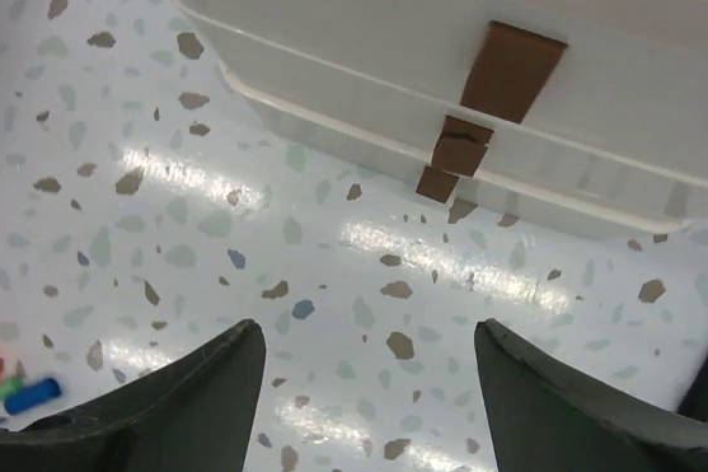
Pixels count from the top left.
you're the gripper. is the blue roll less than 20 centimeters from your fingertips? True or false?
False.
